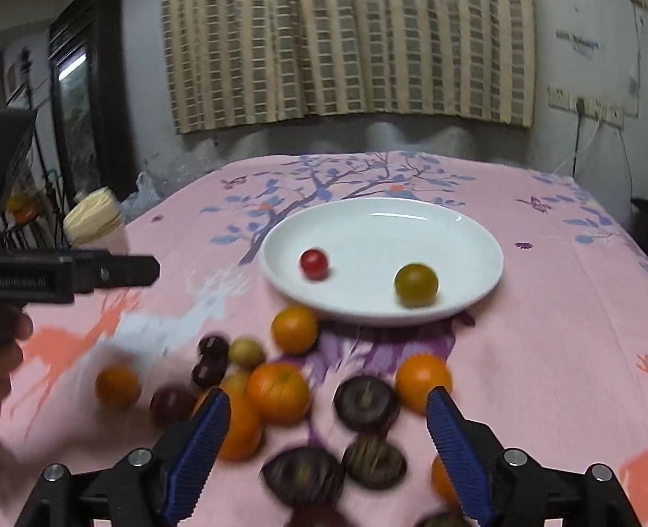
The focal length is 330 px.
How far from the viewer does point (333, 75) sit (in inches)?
37.87

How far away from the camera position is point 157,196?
129.7 cm

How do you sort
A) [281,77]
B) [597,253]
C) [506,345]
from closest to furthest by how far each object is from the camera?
[506,345] < [597,253] < [281,77]

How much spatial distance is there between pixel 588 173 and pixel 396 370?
1.238 metres

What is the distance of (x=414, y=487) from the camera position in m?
0.149

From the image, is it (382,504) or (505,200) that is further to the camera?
(505,200)

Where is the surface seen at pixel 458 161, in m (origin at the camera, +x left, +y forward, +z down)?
(-0.308, 0.692, -0.246)

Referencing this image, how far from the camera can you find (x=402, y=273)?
0.282 meters

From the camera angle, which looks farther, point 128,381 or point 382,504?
point 128,381

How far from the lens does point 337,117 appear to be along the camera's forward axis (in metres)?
1.165

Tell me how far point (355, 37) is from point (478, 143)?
0.570 meters

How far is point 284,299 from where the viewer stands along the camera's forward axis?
31.7 cm

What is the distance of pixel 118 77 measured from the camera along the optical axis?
4.054 feet

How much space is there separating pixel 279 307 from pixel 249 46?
1.100 metres

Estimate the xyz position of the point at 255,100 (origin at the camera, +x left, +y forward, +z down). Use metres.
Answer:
(0.247, 1.074, -0.603)

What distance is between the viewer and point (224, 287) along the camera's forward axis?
1.156 feet

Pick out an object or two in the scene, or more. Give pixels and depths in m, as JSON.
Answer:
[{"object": "white plate", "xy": [460, 232], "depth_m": 0.377}, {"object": "cream lid", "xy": [94, 214], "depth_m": 0.336}, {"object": "red tomato", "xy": [313, 263], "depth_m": 0.322}, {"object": "olive-yellow fruit", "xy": [415, 284], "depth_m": 0.271}]

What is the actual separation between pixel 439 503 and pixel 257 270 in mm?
298
